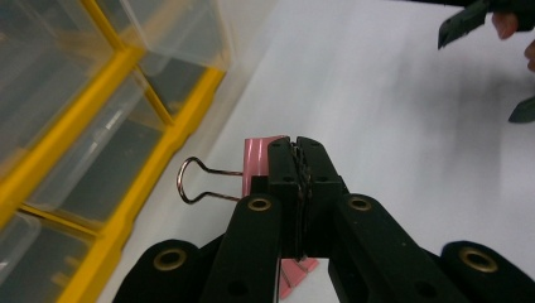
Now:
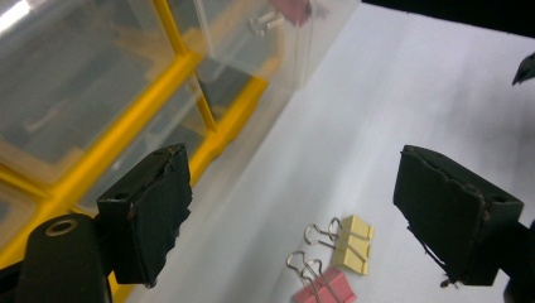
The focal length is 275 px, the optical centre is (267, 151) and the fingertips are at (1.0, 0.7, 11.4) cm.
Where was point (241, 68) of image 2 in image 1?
[190, 60]
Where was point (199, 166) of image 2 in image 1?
[160, 160]
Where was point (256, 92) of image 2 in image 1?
[212, 83]
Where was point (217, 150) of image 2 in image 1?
[177, 144]
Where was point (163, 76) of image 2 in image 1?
[103, 71]
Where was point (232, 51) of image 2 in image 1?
[175, 43]
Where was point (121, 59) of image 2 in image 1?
[62, 60]
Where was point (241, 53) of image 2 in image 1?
[186, 45]
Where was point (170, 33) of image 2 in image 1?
[106, 31]
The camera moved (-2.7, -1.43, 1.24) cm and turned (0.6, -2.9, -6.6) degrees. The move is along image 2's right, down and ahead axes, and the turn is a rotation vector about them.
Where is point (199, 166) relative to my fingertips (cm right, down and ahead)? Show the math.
In image 1: (160, 160)
Lens distortion: small
With the camera's turn undone = (160, 160) rotated by (-0.6, 2.9, 6.6) degrees = (175, 151)
Disparity in x = 175 − 199 = -24 px
Pixels from centre = 175 − 267 = -92 px
Depth = (focal length × move right − pixels from centre × move ahead) / disparity = (275 × (-2.7) − (-92) × 1.24) / (-24) = (-742.5 − (-114.08)) / (-24) = -628.42 / (-24) = 26.2 cm
Right of the camera = (x − centre x) × depth / focal length = (199 − 267) × 26.2 / 275 = -6.5 cm
Down from the camera = (y − centre y) × depth / focal length = (166 − 151) × 26.2 / 275 = 1.4 cm
Offset = (right, down, depth) − fingertips = (-6.5, 1.4, 26.2) − (1.0, 0.7, 11.4) = (-7.5, 0.7, 14.8) cm
Would closing now pinch that exact spot? no
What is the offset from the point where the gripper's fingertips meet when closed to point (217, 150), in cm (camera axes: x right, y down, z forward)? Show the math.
In image 1: (177, 144)
Lens distortion: small
With the camera's turn undone = (177, 144) rotated by (-0.6, 2.9, 6.6) degrees = (193, 138)
Disparity in x = 193 − 217 = -24 px
Pixels from centre = 193 − 267 = -74 px
Depth = (focal length × move right − pixels from centre × move ahead) / disparity = (275 × (-2.7) − (-74) × 1.24) / (-24) = (-742.5 − (-91.76)) / (-24) = -650.74 / (-24) = 27.1 cm
Right of the camera = (x − centre x) × depth / focal length = (217 − 267) × 27.1 / 275 = -4.9 cm
Down from the camera = (y − centre y) × depth / focal length = (150 − 151) × 27.1 / 275 = -0.1 cm
Offset = (right, down, depth) − fingertips = (-4.9, -0.1, 27.1) − (1.0, 0.7, 11.4) = (-5.9, -0.8, 15.7) cm
Would closing now pinch that exact spot? no
